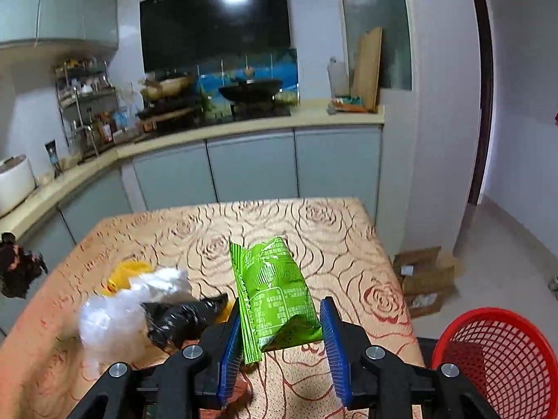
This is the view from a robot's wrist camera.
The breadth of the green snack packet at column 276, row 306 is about 31 millimeters.
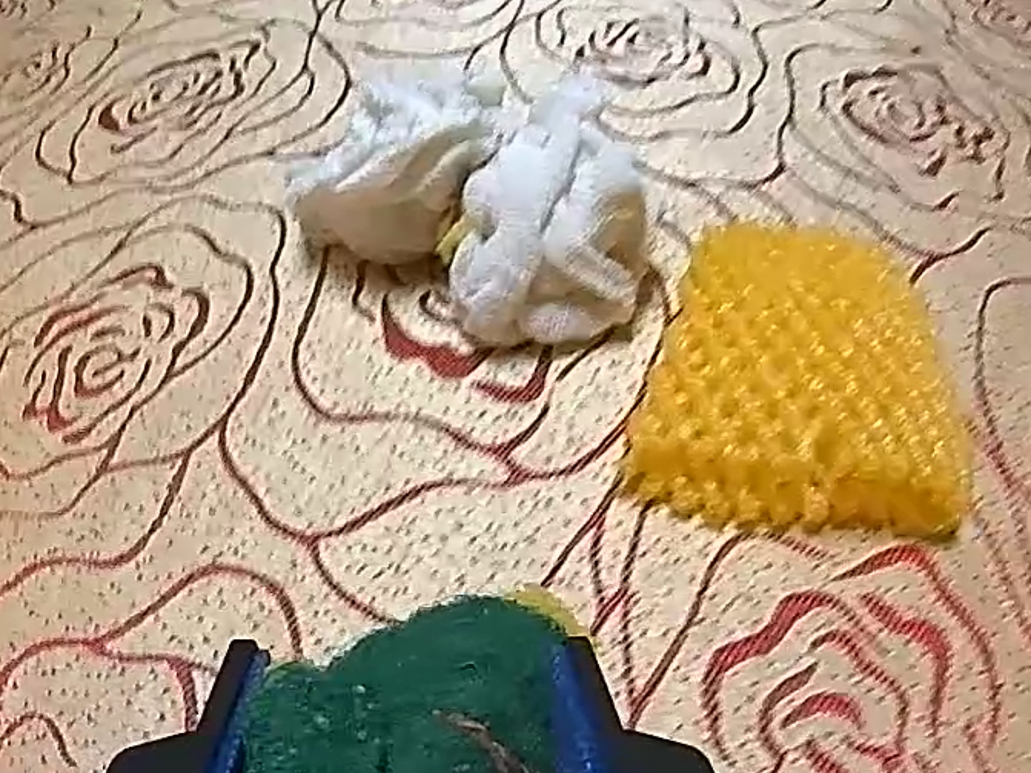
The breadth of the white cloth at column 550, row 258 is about 39 millimeters.
